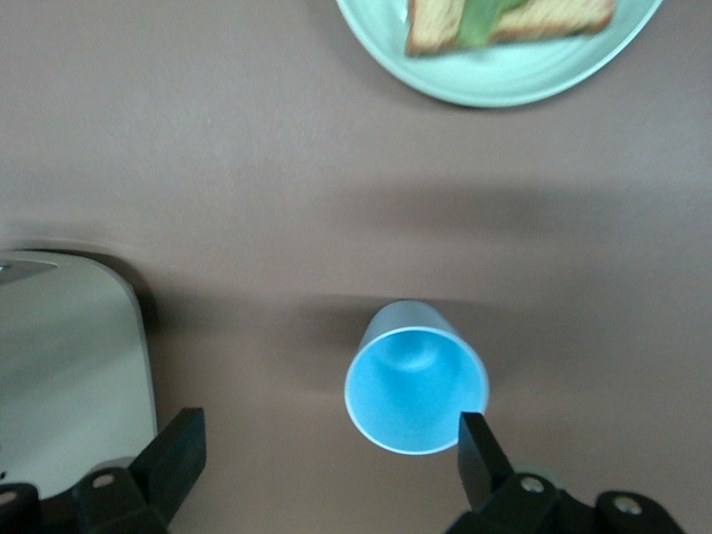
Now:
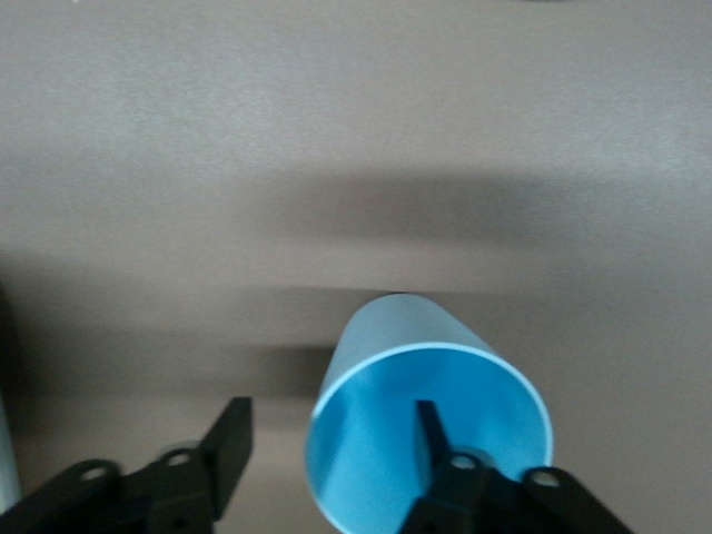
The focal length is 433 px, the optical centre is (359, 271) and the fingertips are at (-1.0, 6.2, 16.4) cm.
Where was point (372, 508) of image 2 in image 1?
[385, 430]
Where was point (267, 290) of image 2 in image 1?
[319, 297]
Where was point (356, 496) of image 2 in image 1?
[374, 419]
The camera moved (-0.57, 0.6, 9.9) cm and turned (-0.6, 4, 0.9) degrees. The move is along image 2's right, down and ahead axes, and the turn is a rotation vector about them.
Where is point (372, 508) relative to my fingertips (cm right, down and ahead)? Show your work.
Same point in image 1: (385, 430)
Lens distortion: small
With the camera's turn undone = (385, 430) rotated by (0.6, -4, -0.9) degrees = (357, 424)
Shift in y = 424 - 508 = -84 px
Pixels from centre = 424 - 271 = 153 px
Depth = (focal length * move down - pixels from centre * move ahead) / shift = (433 * 0.6 - 153 * 9.9) / (-84) = (259.8 - 1514.7) / (-84) = -1254.9 / (-84) = 14.9 cm
Right of the camera = (x - centre x) * depth / focal length = (372 - 359) * 14.9 / 433 = 0.4 cm
Down from the camera = (y - centre y) * depth / focal length = (508 - 271) * 14.9 / 433 = 8.2 cm
From the fingertips = (right, down, depth) - fingertips = (0.4, 8.2, 14.9) - (-1.0, 6.2, 16.4) = (1.4, 2.0, -1.5) cm
Between the fingers? no
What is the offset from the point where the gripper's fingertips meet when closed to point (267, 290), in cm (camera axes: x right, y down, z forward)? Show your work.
Same point in image 1: (319, 297)
Lens distortion: small
With the camera's turn undone = (319, 297) rotated by (0.6, -4, -0.9) degrees = (289, 294)
Shift in x = 289 - 267 = 22 px
Pixels from centre = 289 - 359 = -70 px
Depth = (focal length * move right - pixels from centre * move ahead) / shift = (433 * (-0.57) - (-70) * 9.9) / 22 = (-246.81 - (-693)) / 22 = 446.19 / 22 = 20.3 cm
Right of the camera = (x - centre x) * depth / focal length = (267 - 359) * 20.3 / 433 = -4.3 cm
Down from the camera = (y - centre y) * depth / focal length = (290 - 271) * 20.3 / 433 = 0.9 cm
From the fingertips = (right, down, depth) - fingertips = (-4.3, 0.9, 20.3) - (-1.0, 6.2, 16.4) = (-3.3, -5.3, 3.9) cm
Between the fingers? no
